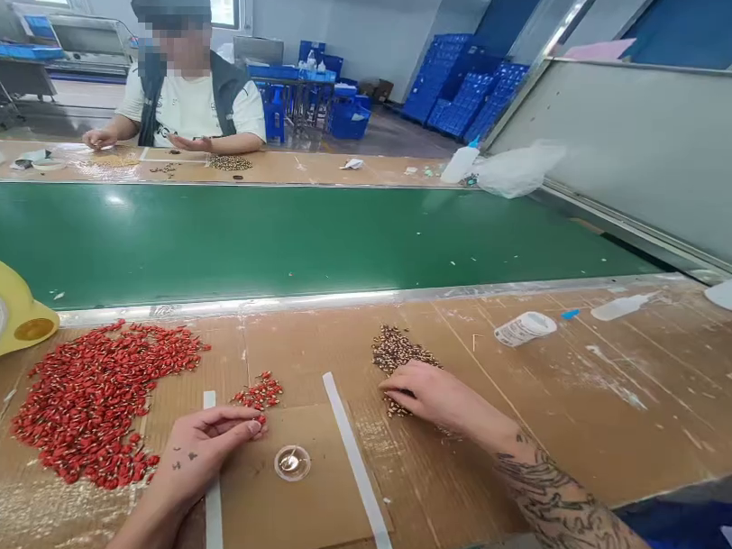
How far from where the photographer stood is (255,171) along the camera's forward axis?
935 millimetres

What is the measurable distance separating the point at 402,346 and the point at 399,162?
3.616ft

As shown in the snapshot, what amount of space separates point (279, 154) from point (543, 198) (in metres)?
1.058

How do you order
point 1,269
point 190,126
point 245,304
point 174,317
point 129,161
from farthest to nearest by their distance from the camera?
point 190,126 → point 129,161 → point 245,304 → point 174,317 → point 1,269

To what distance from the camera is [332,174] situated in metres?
1.046

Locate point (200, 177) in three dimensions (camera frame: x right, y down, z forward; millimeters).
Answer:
(-531, -417, 824)

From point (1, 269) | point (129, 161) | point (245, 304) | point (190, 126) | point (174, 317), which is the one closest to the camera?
point (1, 269)

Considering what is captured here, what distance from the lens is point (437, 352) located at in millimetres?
516

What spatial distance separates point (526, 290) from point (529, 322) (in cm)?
23.3

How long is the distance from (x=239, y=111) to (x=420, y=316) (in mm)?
1170

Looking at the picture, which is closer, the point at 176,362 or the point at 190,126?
the point at 176,362

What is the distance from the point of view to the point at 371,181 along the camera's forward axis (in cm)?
107.1

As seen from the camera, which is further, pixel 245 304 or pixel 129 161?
pixel 129 161

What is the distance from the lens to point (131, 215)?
3.014 ft

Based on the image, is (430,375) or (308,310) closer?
(430,375)

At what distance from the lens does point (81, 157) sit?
74.5 cm

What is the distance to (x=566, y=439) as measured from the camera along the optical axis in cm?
47.0

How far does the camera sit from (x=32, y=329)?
11.20 inches

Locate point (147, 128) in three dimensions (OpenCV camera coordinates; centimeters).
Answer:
(-85.1, -76.5, 95.8)

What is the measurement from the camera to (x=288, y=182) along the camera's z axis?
0.938 m

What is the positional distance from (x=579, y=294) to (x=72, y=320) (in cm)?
103.8

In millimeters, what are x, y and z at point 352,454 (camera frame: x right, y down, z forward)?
(-17, 293, 344)

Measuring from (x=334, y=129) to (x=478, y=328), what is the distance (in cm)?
398.4
